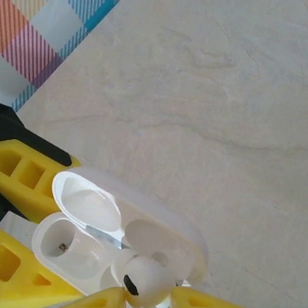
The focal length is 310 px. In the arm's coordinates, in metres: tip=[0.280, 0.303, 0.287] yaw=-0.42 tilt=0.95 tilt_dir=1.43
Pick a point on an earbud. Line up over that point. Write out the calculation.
Earbud: pixel (144, 281)
Where the gripper would land: (147, 303)
Gap right in the picture ≈ 0.000 m
Gap up in the picture ≈ 0.007 m
Picture right, in the arm's axes = (cos(yaw), sin(yaw)) = (cos(-0.42), sin(-0.42)) = (0.913, -0.408)
Picture up, in the arm's axes = (-sin(yaw), cos(yaw)) = (0.408, 0.913)
Move = gap right · picture right + gap up · picture up = 0.000 · (0.913, -0.408) + 0.007 · (0.408, 0.913) = (0.003, 0.006) m
Target = tip + move = (0.280, 0.303) + (0.003, 0.006) = (0.283, 0.309) m
Length of the move = √(0.003² + 0.006²) = 0.007 m
Lined up already (within 0.02 m)? 0.007 < 0.02, so yes
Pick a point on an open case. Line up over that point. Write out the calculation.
Open case: pixel (76, 241)
Where the gripper would land: (147, 303)
Gap right in the picture ≈ -0.028 m
Gap up in the picture ≈ 0.024 m
Picture right, in the arm's axes = (cos(yaw), sin(yaw)) = (cos(-0.42), sin(-0.42)) = (0.913, -0.408)
Picture up, in the arm's axes = (-sin(yaw), cos(yaw)) = (0.408, 0.913)
Move = gap right · picture right + gap up · picture up = -0.028 · (0.913, -0.408) + 0.024 · (0.408, 0.913) = (-0.016, 0.033) m
Target = tip + move = (0.280, 0.303) + (-0.016, 0.033) = (0.264, 0.336) m
Length of the move = √((-0.016)² + 0.033²) = 0.037 m
Lined up already (within 0.02 m)? 0.037 ≥ 0.02, so no
